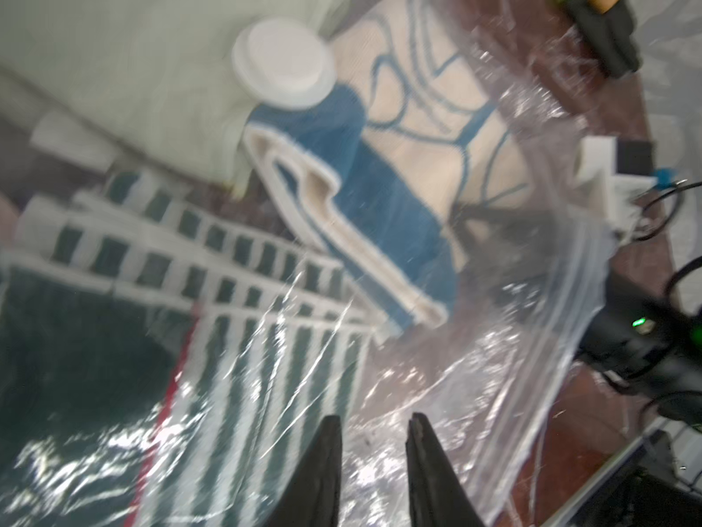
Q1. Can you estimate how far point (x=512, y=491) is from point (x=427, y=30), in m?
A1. roughly 0.379 meters

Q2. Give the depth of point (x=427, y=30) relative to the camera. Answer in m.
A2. roughly 0.207 meters

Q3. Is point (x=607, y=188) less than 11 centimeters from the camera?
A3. no

